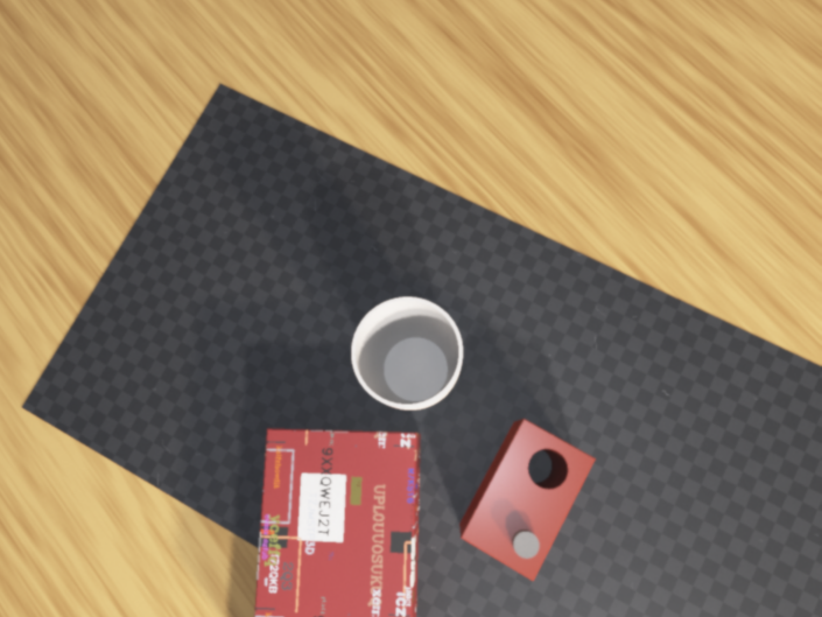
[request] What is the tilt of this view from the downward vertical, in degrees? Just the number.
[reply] 12
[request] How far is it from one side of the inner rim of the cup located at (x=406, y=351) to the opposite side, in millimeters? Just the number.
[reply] 50
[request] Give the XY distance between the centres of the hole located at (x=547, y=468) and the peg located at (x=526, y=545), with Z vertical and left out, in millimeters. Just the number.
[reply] 37
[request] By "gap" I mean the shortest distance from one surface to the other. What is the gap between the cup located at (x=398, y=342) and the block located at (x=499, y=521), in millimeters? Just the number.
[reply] 39
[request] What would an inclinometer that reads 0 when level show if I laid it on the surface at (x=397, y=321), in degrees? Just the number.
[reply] 86
